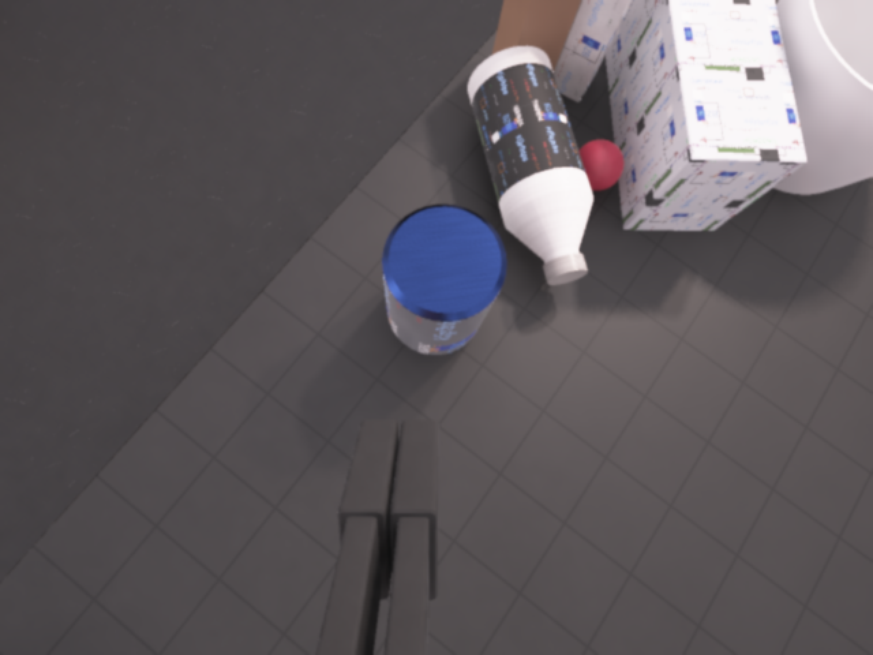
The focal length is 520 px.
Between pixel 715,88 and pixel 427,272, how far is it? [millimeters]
234

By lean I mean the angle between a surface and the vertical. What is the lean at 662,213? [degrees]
0

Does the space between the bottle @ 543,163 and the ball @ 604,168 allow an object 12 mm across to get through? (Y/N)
N.

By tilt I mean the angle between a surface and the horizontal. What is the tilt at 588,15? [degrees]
90

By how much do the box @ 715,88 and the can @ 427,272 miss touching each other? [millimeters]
137

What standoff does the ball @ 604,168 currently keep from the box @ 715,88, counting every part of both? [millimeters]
5

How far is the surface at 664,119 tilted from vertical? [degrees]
0

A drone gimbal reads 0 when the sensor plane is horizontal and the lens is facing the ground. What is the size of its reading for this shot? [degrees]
14

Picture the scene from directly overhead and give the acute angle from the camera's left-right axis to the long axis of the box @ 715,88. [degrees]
89

